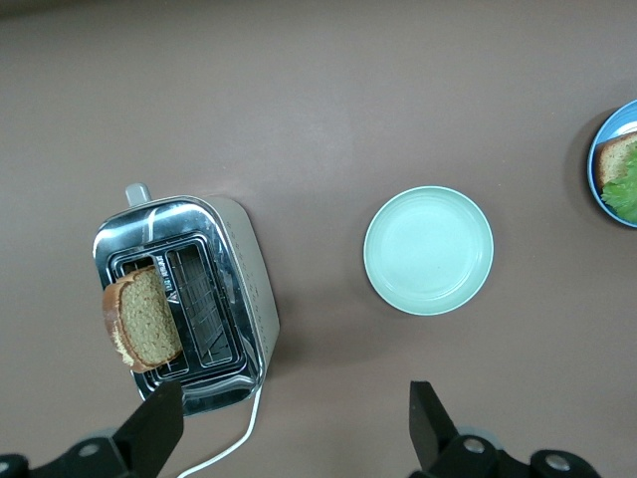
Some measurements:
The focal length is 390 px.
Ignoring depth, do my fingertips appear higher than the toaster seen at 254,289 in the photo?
No.
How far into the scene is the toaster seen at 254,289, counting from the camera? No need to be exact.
Estimated at 477 millimeters.
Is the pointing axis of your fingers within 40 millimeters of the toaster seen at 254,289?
no
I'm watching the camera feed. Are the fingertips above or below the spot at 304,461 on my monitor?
The fingertips appear above the spot at 304,461 in the frame.
